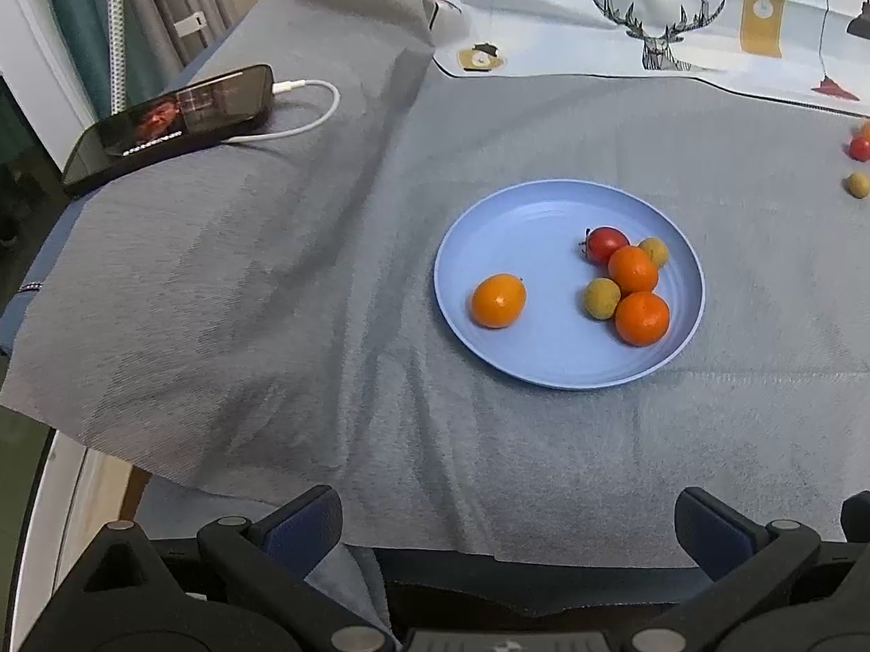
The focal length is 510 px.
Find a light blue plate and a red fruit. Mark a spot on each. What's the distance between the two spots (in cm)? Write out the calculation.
Light blue plate: pixel (524, 231), depth ≈ 39.2 cm
Red fruit: pixel (604, 241), depth ≈ 36.2 cm
Difference across the image ≈ 5.9 cm
Depth difference = 39.2 - 36.2 = 3.0 cm
Total distance = √(difference across the image² + depth difference²) = √(5.9² + 3.0²) = 6.6 cm
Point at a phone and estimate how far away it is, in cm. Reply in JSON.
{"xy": [199, 116], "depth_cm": 24.8}
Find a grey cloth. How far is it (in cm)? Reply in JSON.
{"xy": [237, 325], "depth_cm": 24.5}
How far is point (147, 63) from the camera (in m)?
0.545
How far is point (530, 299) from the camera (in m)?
0.362
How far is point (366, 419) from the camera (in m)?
0.325
